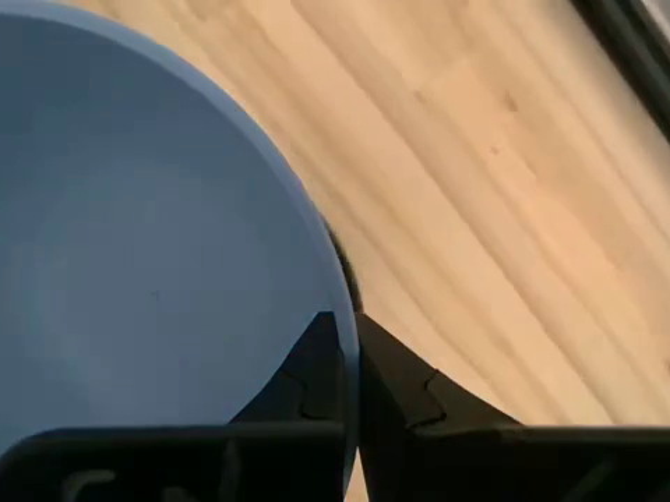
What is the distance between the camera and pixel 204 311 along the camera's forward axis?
0.412ft

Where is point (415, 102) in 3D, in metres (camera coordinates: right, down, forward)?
(0.049, -0.092, 0.285)

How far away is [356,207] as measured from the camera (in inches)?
11.29

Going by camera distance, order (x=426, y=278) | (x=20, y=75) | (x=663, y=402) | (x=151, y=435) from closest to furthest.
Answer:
(x=151, y=435), (x=20, y=75), (x=426, y=278), (x=663, y=402)

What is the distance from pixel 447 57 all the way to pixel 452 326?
0.170 m

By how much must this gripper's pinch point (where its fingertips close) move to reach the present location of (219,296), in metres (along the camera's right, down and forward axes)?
(-0.036, -0.007, 0.013)

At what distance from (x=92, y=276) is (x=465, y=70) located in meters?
0.249

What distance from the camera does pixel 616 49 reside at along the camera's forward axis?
0.291 metres

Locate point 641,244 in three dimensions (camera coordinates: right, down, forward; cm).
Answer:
(20.0, -0.4, 30.6)

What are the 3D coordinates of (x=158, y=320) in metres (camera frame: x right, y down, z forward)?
(-0.052, 0.020, 0.129)

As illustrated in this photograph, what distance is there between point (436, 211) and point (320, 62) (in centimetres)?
11.7

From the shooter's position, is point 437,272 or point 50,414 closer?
point 50,414

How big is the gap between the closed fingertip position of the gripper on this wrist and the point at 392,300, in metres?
0.188

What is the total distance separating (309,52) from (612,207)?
217 mm

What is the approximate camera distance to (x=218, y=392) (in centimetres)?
12.8

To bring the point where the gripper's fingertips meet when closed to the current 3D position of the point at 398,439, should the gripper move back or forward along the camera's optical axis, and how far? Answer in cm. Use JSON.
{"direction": "back", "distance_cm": 4.5}

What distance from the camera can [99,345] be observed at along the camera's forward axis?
0.435 feet

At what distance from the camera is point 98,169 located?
114 millimetres

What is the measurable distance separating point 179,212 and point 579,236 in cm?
27.2

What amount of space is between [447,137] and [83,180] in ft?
0.742

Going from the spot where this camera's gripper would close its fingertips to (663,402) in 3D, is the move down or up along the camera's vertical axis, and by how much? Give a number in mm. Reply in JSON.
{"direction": "down", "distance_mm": 84}

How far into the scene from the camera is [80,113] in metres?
0.104

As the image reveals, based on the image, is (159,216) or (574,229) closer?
(159,216)

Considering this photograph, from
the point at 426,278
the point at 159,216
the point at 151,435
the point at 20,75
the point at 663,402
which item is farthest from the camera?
the point at 663,402

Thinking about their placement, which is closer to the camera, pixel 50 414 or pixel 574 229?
pixel 50 414

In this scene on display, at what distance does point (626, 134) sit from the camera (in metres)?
0.299

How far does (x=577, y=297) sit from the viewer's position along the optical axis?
305mm
